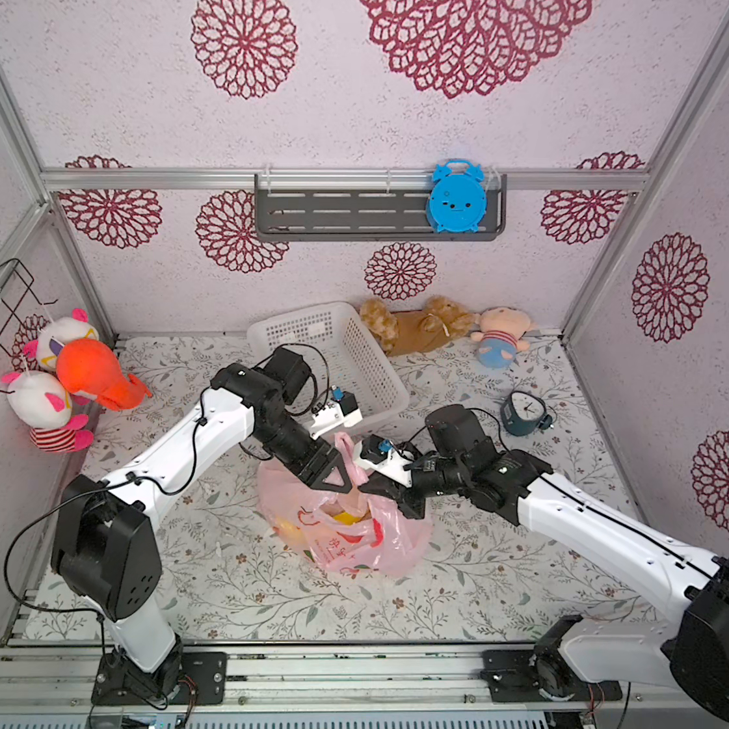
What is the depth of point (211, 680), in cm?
74.7
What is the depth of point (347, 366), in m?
1.161
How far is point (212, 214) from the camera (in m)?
1.027
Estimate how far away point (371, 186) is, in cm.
94.3
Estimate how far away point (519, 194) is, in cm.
99.2
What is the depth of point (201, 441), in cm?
52.5
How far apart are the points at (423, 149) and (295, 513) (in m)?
0.712
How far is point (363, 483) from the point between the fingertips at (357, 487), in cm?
2.5
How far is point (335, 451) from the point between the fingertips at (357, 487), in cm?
10.8
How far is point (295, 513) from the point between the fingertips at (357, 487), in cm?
11.1
